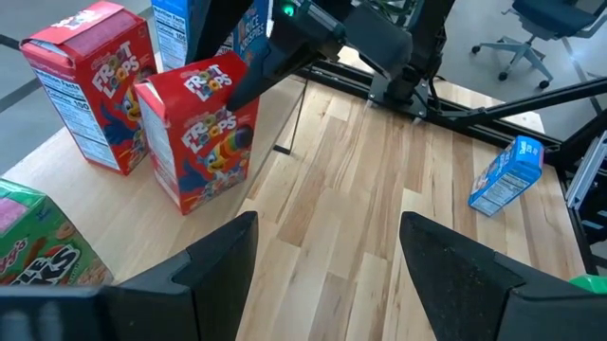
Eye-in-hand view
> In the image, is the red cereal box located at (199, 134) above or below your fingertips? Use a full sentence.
The red cereal box located at (199, 134) appears above the fingertips in the image.
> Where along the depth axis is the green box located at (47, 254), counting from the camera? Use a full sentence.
The depth of the green box located at (47, 254) is 15.5 cm.
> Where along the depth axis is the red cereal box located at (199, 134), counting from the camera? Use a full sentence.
The depth of the red cereal box located at (199, 134) is 20.6 cm.
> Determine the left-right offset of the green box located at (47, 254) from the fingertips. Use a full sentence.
Laterally, the green box located at (47, 254) lies away from the gripper tips by 14.2 cm to the left.
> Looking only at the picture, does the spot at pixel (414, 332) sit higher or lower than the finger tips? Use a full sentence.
In the picture, the spot at pixel (414, 332) appears lower than the finger tips.
